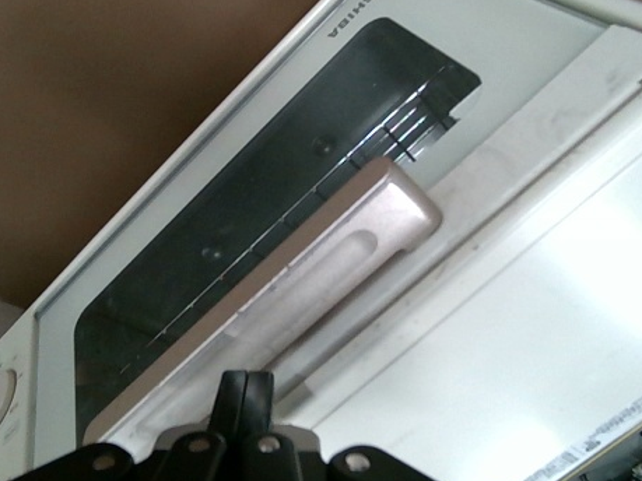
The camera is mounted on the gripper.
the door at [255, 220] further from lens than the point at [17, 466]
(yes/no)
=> yes
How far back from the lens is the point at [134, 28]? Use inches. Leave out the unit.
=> 10.6
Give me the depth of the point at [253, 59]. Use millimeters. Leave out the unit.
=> 306
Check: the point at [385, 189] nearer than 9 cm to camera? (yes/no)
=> no
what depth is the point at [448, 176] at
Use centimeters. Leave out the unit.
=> 16.9
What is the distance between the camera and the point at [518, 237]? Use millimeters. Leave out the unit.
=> 154
